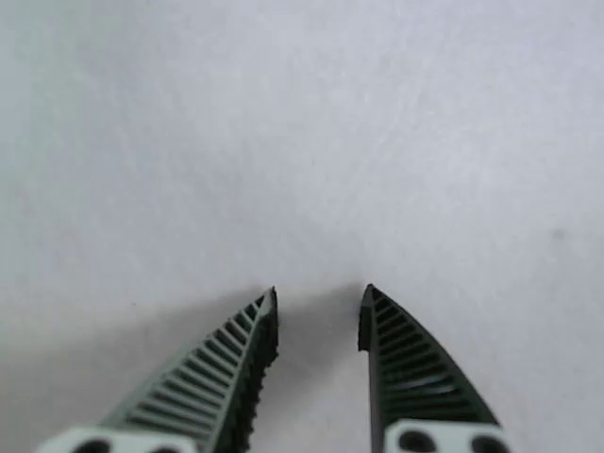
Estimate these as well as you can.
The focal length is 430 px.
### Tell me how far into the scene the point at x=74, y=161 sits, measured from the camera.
120 millimeters from the camera.

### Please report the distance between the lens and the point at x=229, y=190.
Depth: 125 millimeters.

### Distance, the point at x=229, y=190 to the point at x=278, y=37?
Straight line: 49 millimeters.

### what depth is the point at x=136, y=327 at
119 millimeters from the camera.

